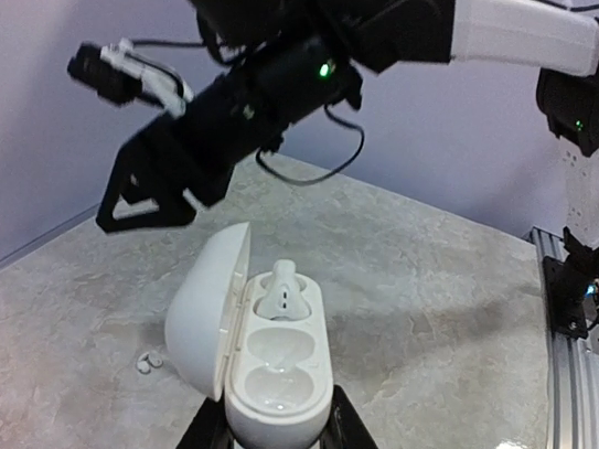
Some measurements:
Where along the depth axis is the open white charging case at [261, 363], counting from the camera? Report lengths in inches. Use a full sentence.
The depth of the open white charging case at [261, 363] is 3.2 inches.

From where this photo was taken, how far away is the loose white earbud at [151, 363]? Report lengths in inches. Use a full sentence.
The camera is separated from the loose white earbud at [151, 363] by 13.8 inches.

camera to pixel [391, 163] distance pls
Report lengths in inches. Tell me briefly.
The z-distance from the camera to pixel [391, 163] is 31.2 inches.

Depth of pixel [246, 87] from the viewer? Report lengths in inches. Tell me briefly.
The image puts pixel [246, 87] at a depth of 8.5 inches.

